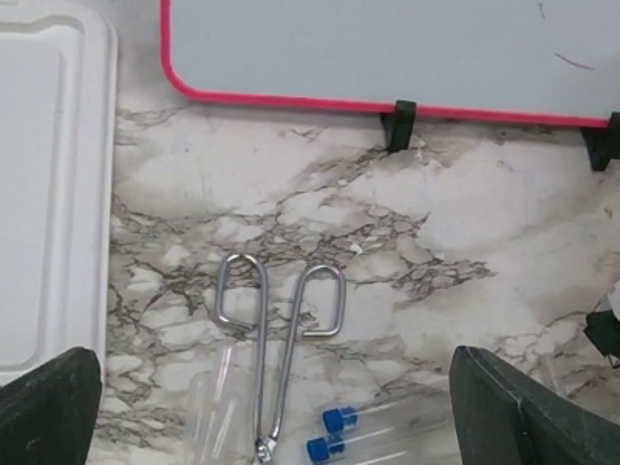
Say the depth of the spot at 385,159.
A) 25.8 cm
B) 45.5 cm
B
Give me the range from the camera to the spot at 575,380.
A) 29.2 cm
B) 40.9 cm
B
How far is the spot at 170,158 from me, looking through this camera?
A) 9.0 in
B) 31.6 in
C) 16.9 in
C
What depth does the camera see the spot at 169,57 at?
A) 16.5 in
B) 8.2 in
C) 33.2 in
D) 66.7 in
A
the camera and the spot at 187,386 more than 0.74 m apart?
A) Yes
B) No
B
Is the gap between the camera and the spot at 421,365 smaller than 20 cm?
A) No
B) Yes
A
